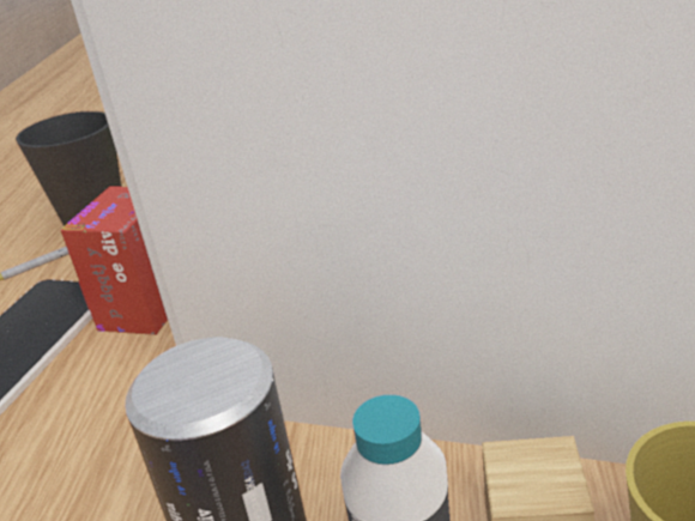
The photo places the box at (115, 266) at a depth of 563 mm.
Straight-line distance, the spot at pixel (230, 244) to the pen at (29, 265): 349 mm.
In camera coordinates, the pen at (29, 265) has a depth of 698 mm.
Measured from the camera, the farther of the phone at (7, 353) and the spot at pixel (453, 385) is the phone at (7, 353).
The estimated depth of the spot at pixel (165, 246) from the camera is 442 mm.
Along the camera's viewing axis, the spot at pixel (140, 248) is 563 mm out.
